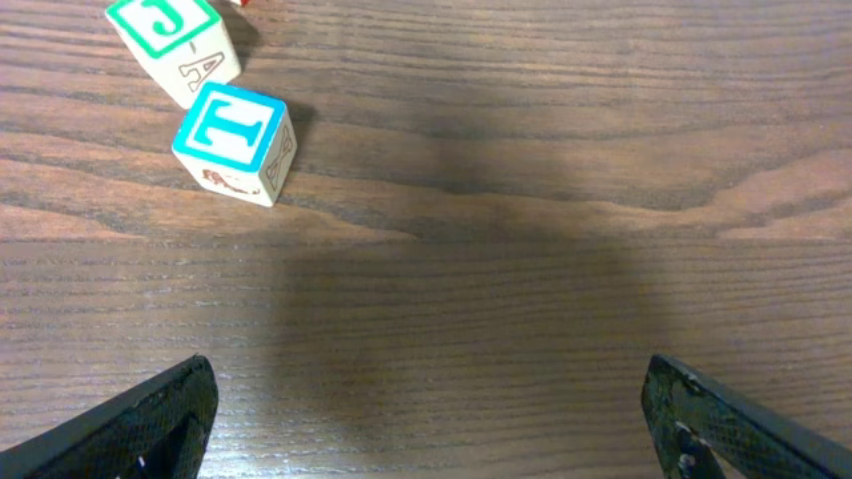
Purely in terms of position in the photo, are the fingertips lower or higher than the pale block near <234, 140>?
Lower.
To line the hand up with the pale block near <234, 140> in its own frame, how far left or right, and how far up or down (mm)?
Left: 65 millimetres; up: 40 millimetres.
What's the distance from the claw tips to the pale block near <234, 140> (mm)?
108 millimetres.
